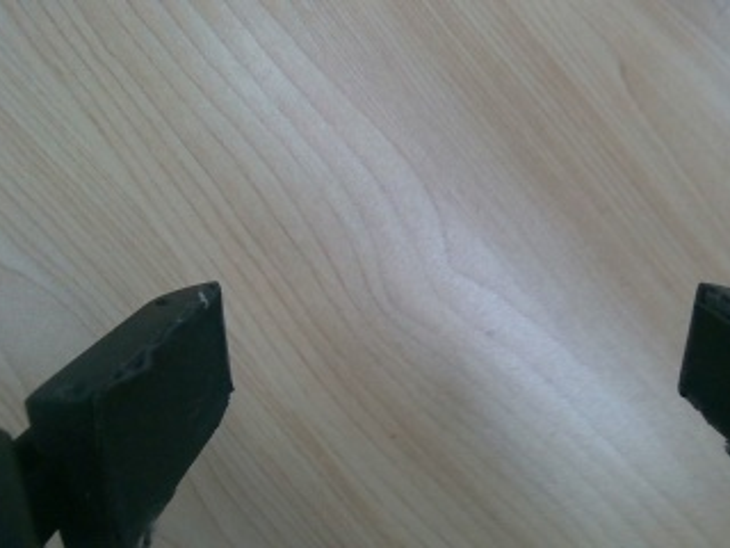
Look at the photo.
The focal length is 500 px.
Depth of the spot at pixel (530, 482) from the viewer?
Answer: roughly 16.2 cm
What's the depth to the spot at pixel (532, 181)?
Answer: roughly 18.3 cm
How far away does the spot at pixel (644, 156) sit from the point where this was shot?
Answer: roughly 18.6 cm
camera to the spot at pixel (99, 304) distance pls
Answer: roughly 17.2 cm
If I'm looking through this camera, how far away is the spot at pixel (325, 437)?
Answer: roughly 16.5 cm
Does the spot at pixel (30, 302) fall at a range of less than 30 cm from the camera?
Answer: yes
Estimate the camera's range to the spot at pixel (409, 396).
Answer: roughly 16.7 cm
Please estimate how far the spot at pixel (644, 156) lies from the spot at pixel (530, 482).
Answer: roughly 13.1 cm
